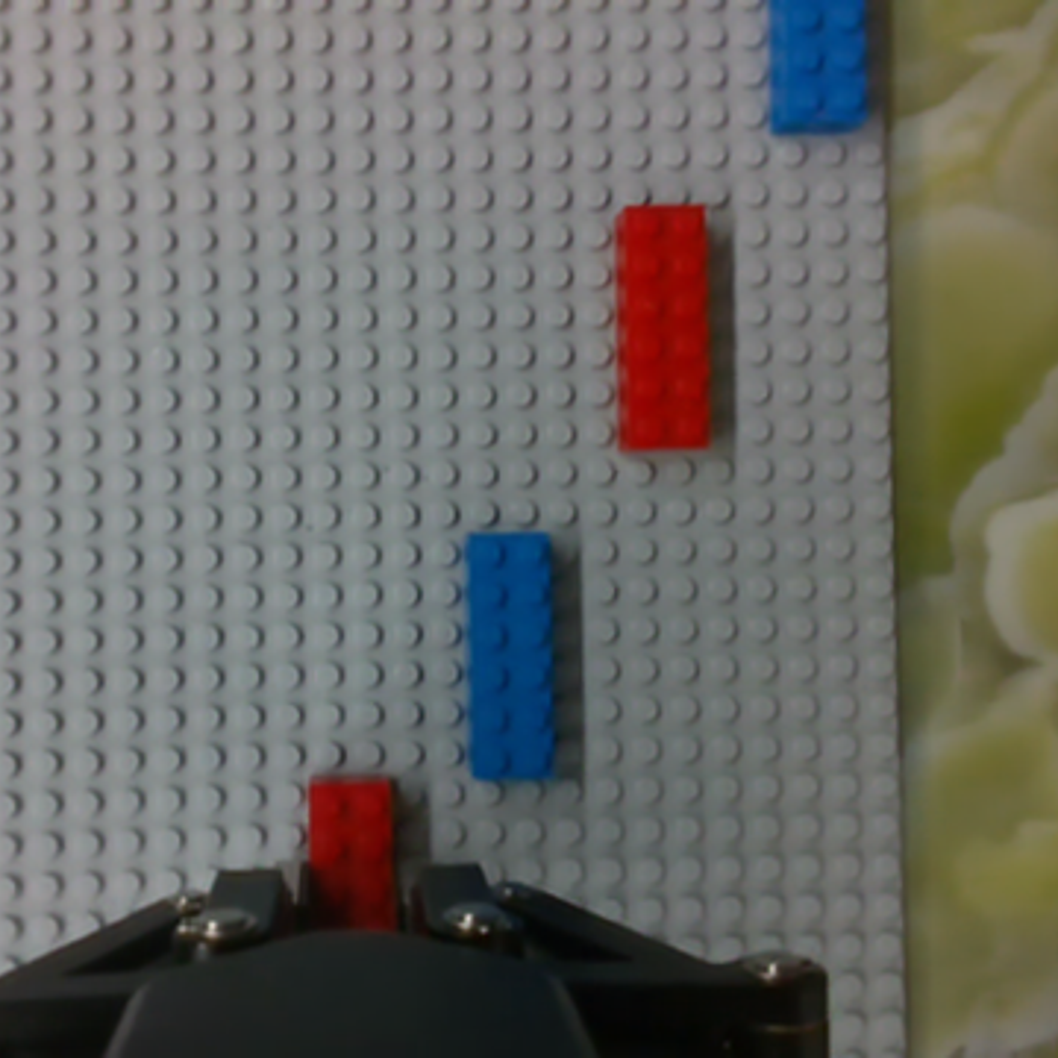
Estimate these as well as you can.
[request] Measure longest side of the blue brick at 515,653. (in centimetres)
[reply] 4.7 cm.
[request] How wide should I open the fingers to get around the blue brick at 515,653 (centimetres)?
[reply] 1.6 cm.
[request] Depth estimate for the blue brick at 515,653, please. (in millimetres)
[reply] 255 mm.
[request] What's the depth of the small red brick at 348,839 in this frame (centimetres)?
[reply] 25.4 cm.
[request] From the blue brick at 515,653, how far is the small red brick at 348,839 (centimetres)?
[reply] 4.8 cm.
